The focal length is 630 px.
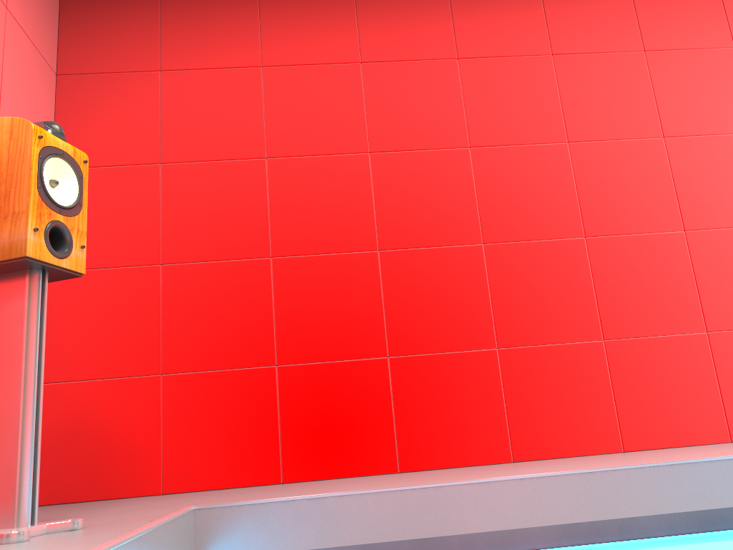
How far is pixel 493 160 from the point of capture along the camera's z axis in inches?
123

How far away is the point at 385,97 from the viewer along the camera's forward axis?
318 cm

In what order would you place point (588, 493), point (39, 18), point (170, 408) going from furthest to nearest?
point (39, 18)
point (170, 408)
point (588, 493)

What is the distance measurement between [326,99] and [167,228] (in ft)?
3.28

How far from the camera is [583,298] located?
117 inches

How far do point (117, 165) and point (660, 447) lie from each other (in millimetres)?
2802

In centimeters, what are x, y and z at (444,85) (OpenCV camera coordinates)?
(40, -96, 322)

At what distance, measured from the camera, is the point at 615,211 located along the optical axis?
3097 millimetres

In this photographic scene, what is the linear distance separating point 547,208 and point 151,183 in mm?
1896

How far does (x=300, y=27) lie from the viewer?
10.7 feet

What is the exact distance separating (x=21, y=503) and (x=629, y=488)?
5.60ft

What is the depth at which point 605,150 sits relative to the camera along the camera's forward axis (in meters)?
3.18

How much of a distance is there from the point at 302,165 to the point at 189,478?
4.92 ft

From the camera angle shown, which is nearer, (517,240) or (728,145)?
(517,240)

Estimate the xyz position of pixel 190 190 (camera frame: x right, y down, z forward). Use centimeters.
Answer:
(-83, -40, 300)

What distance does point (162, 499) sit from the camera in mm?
2374

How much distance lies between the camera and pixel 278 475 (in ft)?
8.84

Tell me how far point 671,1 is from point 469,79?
1236 millimetres

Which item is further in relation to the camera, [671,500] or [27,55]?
[27,55]

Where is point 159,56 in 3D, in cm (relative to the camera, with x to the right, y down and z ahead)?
(-103, -109, 317)

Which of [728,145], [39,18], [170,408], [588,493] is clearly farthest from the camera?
[728,145]

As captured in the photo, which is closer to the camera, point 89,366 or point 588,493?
point 588,493

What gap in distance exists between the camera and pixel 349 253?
117 inches
